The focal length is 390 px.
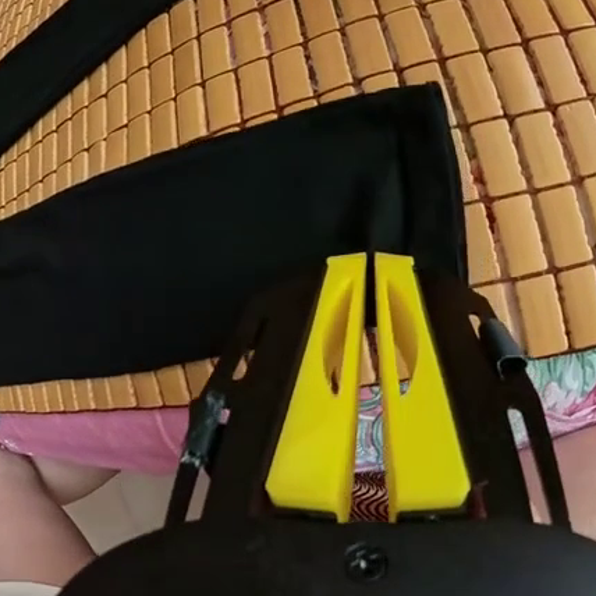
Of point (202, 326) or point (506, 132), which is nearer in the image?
point (506, 132)

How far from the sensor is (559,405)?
0.586 ft

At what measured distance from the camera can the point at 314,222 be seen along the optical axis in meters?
0.205

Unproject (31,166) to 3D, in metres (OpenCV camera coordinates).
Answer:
(-0.268, -0.119, 0.327)

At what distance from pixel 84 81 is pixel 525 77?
0.353m

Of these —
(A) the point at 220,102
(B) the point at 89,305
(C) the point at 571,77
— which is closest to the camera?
(C) the point at 571,77

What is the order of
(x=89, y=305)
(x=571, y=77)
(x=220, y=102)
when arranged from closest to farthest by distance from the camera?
(x=571, y=77) → (x=220, y=102) → (x=89, y=305)

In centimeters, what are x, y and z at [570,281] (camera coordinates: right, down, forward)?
(13.3, -0.5, 16.0)

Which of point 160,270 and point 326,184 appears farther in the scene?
point 160,270

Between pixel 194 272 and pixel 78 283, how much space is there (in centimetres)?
11.6

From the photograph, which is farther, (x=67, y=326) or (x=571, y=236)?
(x=67, y=326)

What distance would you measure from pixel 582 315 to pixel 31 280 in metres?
0.404

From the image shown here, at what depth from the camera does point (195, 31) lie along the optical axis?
0.240 metres

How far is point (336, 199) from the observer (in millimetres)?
199

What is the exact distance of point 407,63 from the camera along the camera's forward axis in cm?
18.4

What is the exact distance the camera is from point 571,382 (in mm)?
169

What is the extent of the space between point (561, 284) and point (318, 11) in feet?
0.711

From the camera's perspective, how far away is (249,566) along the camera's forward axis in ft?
0.161

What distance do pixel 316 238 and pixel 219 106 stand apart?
113mm

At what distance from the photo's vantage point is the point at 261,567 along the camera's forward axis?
0.160 ft

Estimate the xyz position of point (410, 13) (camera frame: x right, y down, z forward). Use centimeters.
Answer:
(6.0, -16.5, 18.1)

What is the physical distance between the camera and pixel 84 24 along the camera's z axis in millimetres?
283

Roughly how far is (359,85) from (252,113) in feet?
0.224
